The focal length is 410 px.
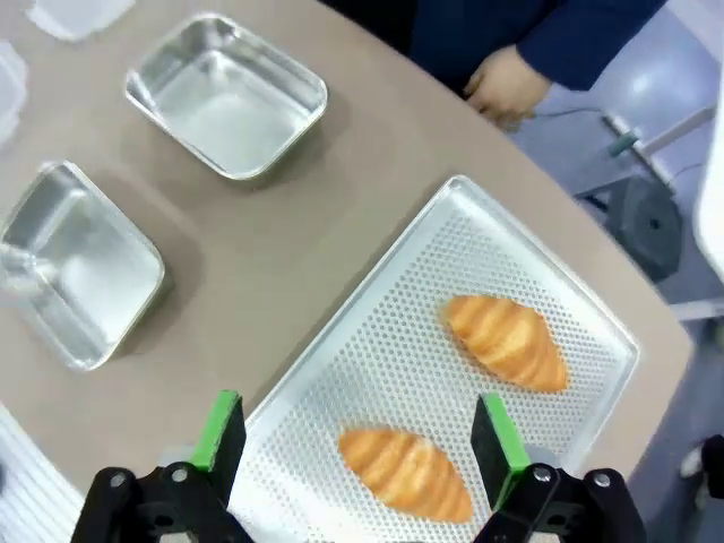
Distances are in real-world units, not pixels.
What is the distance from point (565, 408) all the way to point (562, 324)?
3.60 inches

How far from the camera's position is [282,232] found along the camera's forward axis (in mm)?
375

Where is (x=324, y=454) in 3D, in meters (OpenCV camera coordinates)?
(-0.036, 0.160, 0.352)

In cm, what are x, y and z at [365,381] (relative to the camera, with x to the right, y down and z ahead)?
(0.3, 9.3, 36.6)

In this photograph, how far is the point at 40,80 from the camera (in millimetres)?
362

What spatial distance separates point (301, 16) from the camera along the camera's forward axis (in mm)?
411

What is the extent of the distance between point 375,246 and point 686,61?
9.323ft

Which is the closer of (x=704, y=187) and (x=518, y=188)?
(x=518, y=188)

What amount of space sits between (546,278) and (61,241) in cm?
51.1

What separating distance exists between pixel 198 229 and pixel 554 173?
1.464 metres

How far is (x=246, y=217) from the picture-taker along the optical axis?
14.68 inches

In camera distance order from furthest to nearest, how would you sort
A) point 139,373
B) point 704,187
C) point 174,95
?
point 704,187, point 174,95, point 139,373

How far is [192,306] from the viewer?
356mm

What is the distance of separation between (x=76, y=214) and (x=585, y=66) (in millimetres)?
576

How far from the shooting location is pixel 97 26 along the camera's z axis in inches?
14.73

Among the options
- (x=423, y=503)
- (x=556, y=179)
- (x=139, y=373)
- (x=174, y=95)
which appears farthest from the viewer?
(x=556, y=179)

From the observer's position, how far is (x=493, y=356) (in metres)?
0.345

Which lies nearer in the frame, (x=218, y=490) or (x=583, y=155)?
(x=218, y=490)

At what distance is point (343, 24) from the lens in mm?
416

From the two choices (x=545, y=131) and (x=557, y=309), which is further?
(x=545, y=131)

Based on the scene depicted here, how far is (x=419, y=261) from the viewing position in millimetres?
387

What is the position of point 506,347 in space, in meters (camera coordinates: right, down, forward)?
(0.124, 0.060, 0.339)

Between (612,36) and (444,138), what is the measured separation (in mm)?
227
